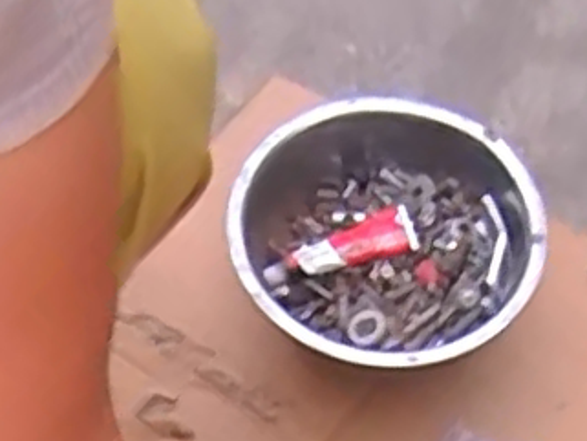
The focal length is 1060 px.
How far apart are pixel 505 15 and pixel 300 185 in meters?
0.243

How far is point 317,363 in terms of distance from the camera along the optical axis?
26.01 inches

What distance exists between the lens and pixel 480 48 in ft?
2.688

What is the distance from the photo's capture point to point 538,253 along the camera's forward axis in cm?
60.2

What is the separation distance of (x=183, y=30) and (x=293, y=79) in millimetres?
432

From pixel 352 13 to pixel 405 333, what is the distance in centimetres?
30.1

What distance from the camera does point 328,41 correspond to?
0.813m

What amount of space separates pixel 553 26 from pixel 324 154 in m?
0.233

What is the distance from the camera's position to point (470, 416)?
0.623 metres

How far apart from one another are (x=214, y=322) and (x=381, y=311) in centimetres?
10.9

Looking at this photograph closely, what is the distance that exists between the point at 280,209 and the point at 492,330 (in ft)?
0.569

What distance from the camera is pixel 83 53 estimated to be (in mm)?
255

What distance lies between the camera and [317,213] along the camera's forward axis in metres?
0.690

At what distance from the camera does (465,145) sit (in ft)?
2.179

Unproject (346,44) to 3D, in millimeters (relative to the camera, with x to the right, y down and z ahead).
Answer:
(42, -134, 808)

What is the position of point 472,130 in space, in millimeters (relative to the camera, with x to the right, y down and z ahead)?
(113, -56, 660)

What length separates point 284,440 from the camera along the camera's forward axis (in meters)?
0.633

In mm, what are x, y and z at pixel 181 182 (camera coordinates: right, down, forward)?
(-36, -13, 354)
